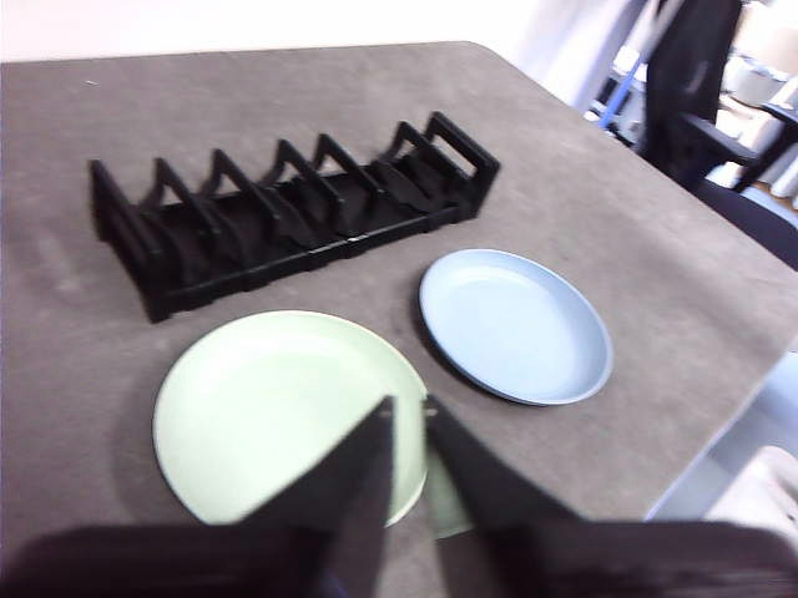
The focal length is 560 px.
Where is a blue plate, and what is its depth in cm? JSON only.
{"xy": [511, 323], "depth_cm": 58.3}
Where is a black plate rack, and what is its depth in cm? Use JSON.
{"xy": [208, 246], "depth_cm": 45.9}
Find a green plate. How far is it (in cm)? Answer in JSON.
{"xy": [269, 389], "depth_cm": 44.9}
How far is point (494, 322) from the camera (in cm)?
57.7
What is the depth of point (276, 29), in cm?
83.8
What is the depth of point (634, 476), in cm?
49.5
